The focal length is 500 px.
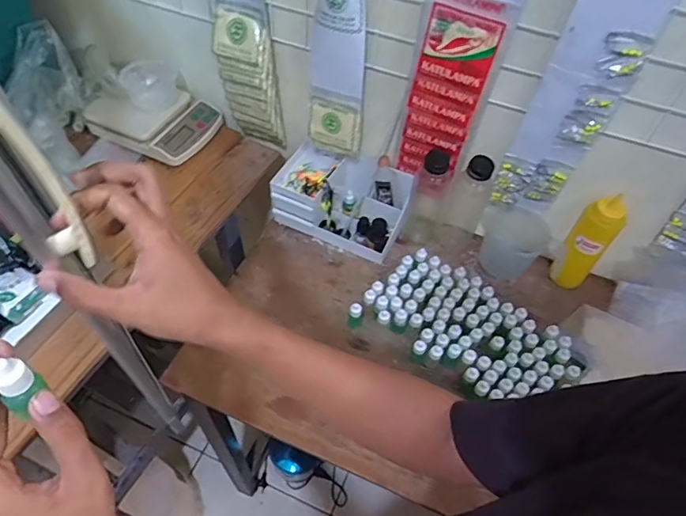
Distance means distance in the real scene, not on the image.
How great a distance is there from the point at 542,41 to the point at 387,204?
366 millimetres

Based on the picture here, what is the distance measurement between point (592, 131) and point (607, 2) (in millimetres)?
178

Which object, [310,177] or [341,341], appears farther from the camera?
[310,177]

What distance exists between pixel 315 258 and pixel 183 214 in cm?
23.6

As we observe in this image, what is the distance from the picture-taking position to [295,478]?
1308mm

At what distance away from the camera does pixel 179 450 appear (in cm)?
136.5

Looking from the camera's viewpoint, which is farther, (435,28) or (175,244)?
(435,28)

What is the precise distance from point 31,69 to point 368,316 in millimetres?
686

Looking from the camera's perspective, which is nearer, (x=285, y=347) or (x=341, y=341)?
(x=285, y=347)

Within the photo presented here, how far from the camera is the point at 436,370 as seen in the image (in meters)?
0.764

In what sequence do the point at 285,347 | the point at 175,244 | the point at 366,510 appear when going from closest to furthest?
the point at 175,244 < the point at 285,347 < the point at 366,510

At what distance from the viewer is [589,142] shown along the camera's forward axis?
0.689m

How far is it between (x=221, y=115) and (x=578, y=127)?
0.630 m

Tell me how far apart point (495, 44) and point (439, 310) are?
0.390 metres

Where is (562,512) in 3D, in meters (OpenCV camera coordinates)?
(0.128, 0.148, 0.289)

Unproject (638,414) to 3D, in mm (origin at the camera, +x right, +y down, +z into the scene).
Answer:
(169, 89, 283)

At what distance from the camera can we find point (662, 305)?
0.793 meters

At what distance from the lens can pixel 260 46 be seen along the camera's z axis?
77.7 cm

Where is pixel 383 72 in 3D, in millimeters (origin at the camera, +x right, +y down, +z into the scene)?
(62, -280, 749)

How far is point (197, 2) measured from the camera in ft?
2.623

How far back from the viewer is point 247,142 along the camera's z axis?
0.933 meters

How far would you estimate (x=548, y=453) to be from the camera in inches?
12.93

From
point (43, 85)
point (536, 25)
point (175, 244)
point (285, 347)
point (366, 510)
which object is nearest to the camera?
point (175, 244)
